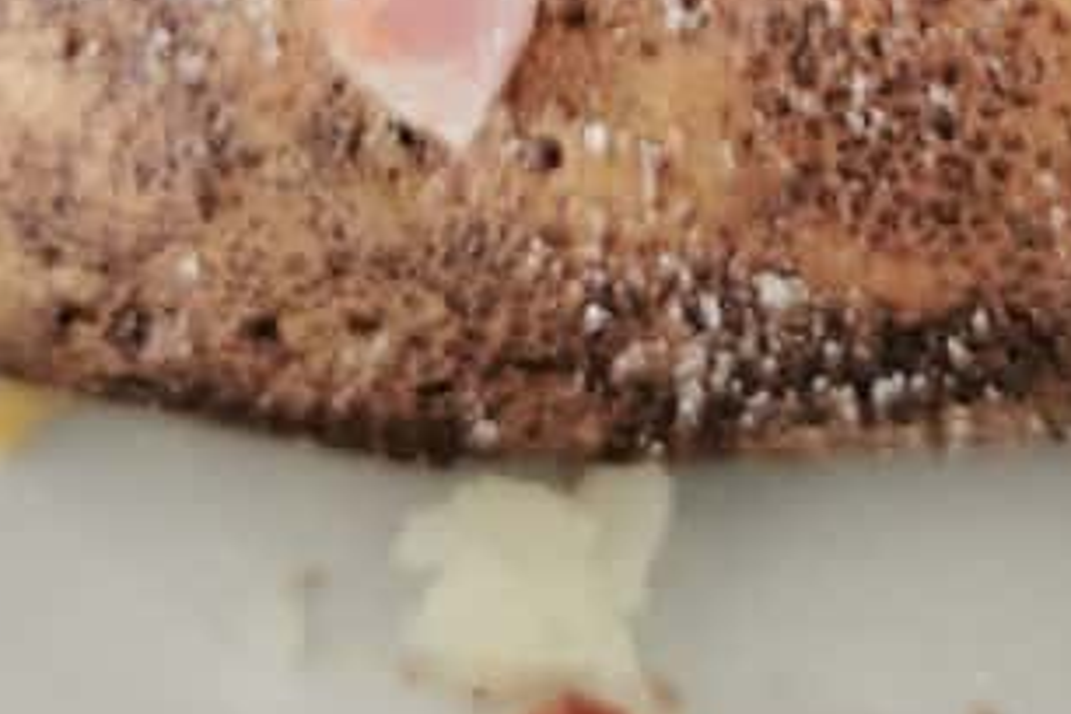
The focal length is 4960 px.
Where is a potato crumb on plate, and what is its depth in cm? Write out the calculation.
Pixel: (533, 582)
Opposite edges: (407, 631), (666, 530)
Size in pixels = √((666 − 407)² + (631 − 530)²) = 278 px
Real size ≈ 1.6 cm
Distance = focal length × real size / size in pixels = 4960 × 1.6 / 278 = 28.5 cm
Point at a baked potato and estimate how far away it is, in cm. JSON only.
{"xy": [694, 113], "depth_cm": 26.8}
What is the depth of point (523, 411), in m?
0.279
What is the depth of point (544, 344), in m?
0.274
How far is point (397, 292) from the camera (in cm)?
27.4
